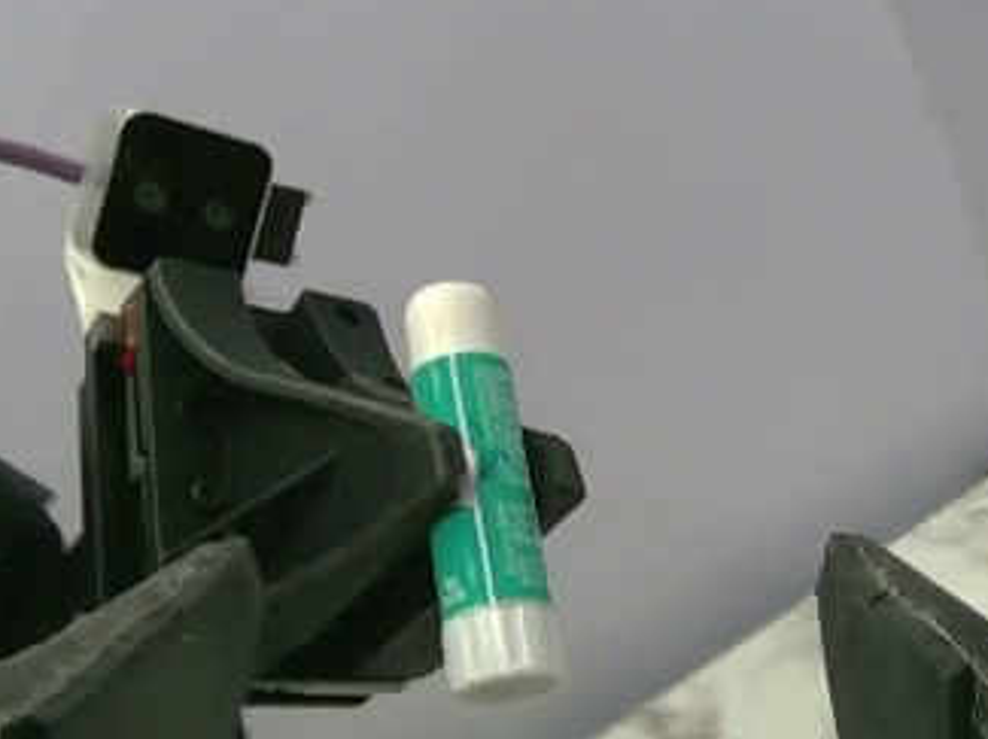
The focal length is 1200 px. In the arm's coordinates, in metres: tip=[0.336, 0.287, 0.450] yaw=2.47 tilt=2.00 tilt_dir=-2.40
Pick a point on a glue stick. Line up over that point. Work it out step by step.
Glue stick: at (487, 545)
Going straight down, the gripper lands: below the image
Offset right in the image ~ -0.017 m
Offset up in the image ~ 0.045 m
Image right, in the arm's axes = (cos(yaw), sin(yaw)) = (cos(2.47), sin(2.47)) = (-0.783, 0.622)
Image up, in the arm's axes = (-sin(yaw), cos(yaw)) = (-0.622, -0.783)
Move = offset right * image right + offset up * image up = -0.017 * (-0.783, 0.622) + 0.045 * (-0.622, -0.783) = (-0.015, -0.046) m
Target = tip + move = (0.336, 0.287) + (-0.015, -0.046) = (0.321, 0.241) m
Distance to move = sqrt((-0.015)**2 + (-0.046)**2) = 0.048 m
Lined up before moving (within 0.02 m)? 0.048 >= 0.02, so no
